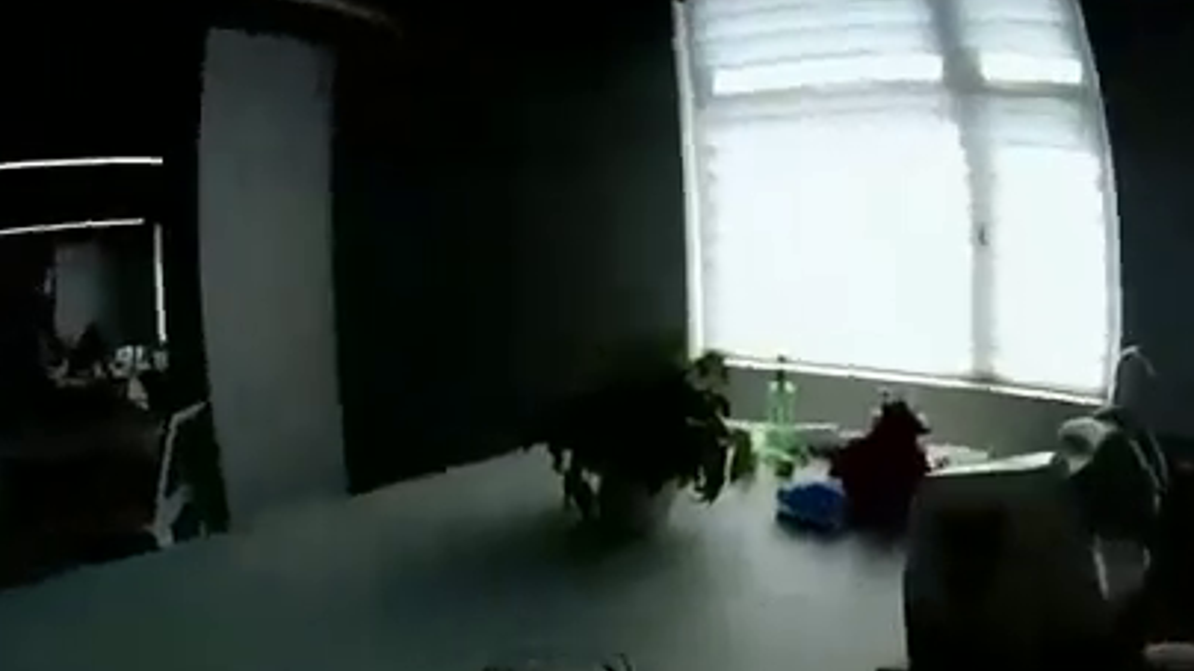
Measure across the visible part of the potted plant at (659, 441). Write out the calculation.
Physical span: about 30.8 cm
Endpoints: (561, 483), (727, 413)
Apparent span = sqrt((727 - 561)^2 + (483 - 413)^2) = 180 px
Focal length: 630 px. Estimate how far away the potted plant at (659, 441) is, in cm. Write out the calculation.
Depth = focal length * physical span / apparent span = 630 * 30.8 / 180 = 107.8 cm
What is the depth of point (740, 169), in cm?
231.7
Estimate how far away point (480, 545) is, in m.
1.08
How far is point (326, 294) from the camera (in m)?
3.00
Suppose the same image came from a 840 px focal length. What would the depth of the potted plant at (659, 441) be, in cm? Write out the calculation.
Depth = focal length * physical span / apparent span = 840 * 30.8 / 180 = 143.7 cm
